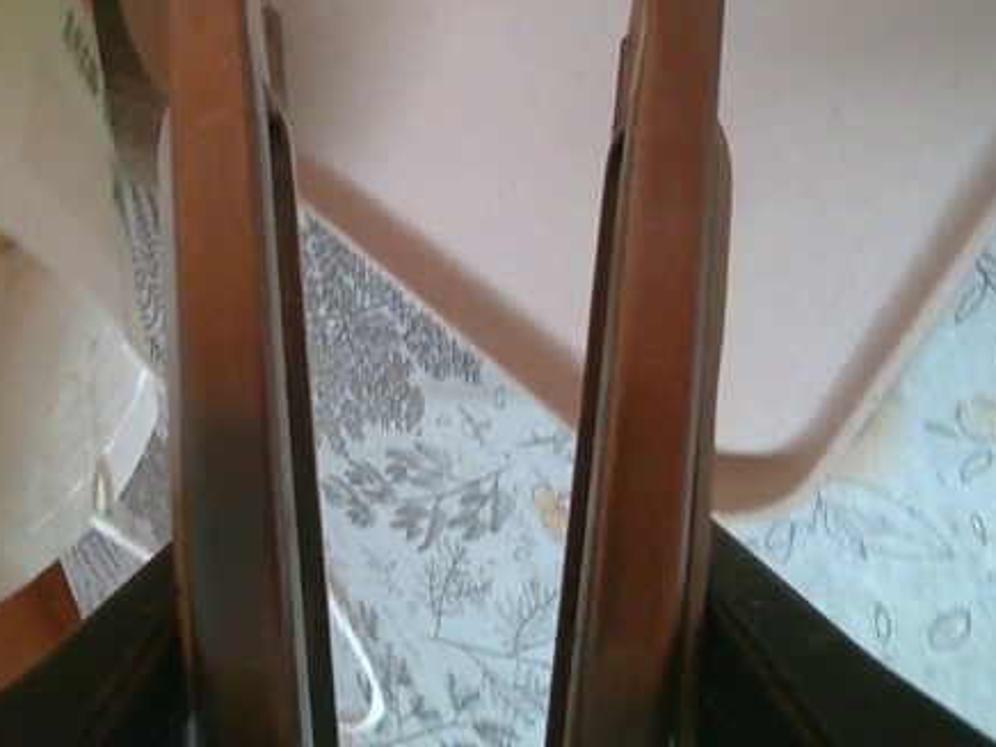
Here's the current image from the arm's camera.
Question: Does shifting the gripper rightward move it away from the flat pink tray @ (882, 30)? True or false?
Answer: False

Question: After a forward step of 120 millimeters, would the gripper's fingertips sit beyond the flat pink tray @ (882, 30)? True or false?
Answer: True

